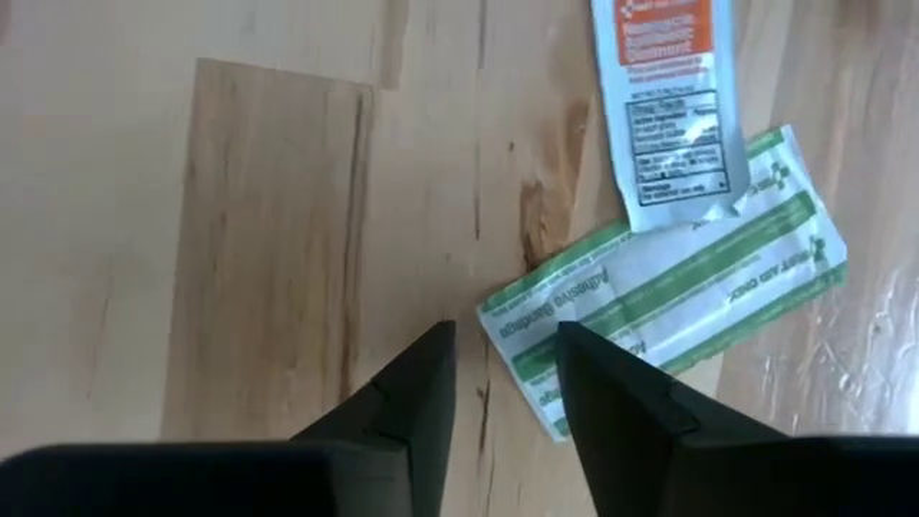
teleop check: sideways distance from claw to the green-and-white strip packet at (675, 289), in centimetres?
3.8 centimetres right, approximately.
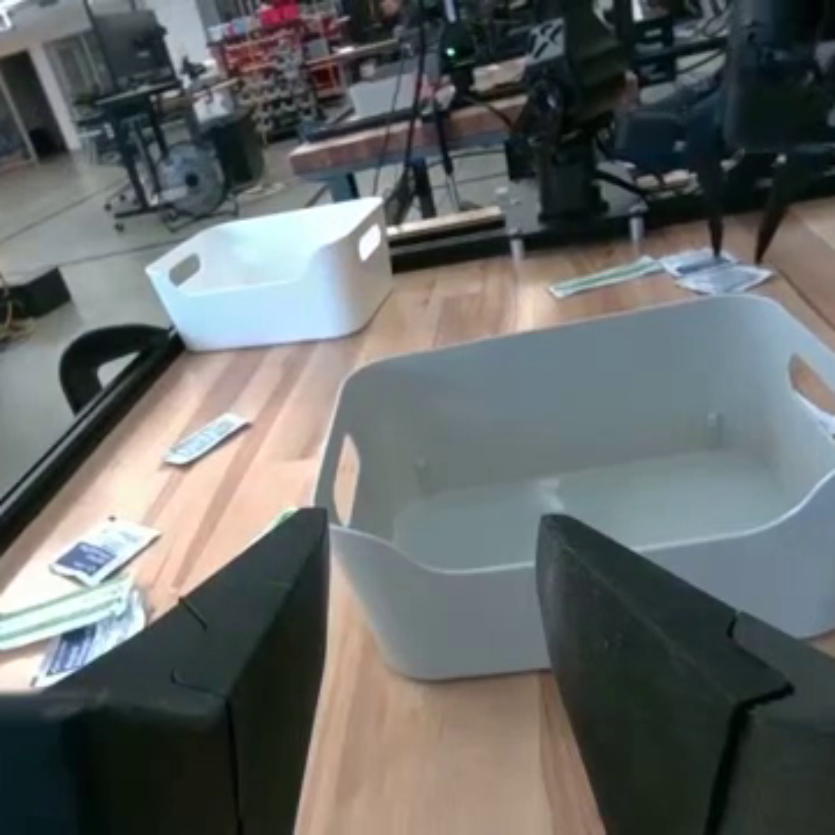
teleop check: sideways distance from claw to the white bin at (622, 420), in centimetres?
10.8 centimetres right, approximately.
